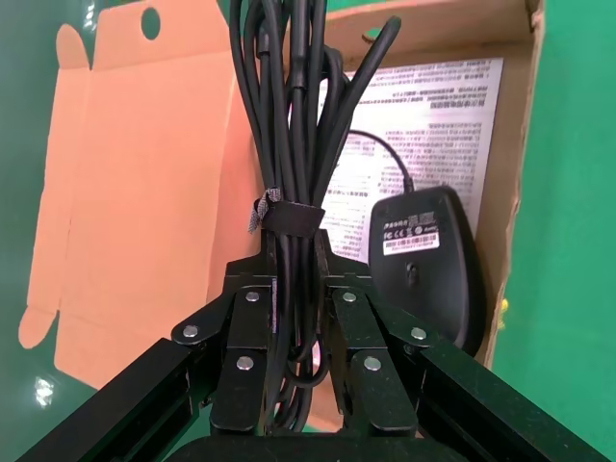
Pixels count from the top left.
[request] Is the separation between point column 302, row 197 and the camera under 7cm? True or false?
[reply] False.
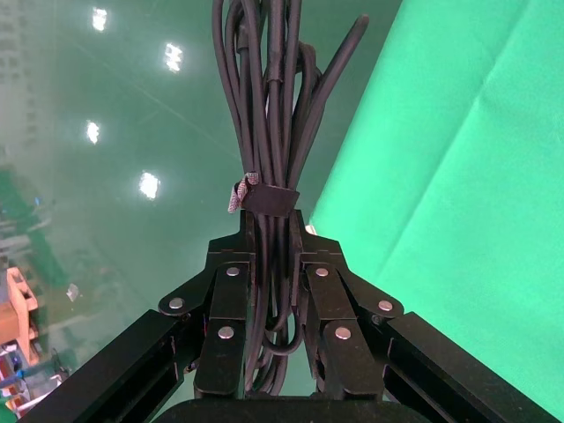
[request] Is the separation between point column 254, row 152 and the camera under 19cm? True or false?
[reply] True.
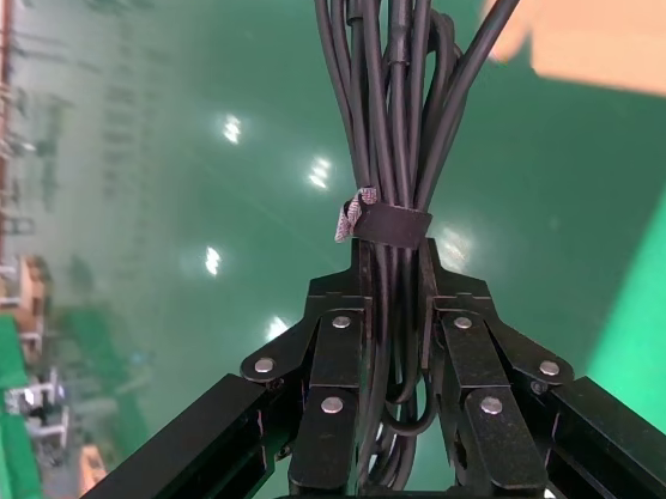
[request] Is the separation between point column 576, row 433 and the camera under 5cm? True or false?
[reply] False.
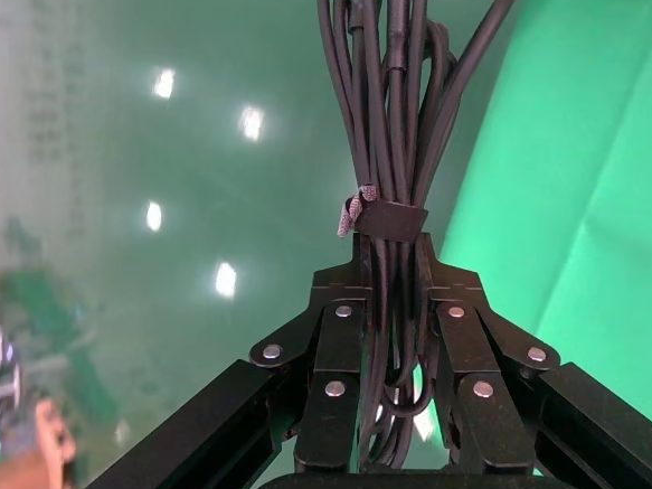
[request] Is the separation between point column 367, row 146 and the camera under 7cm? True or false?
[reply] False.
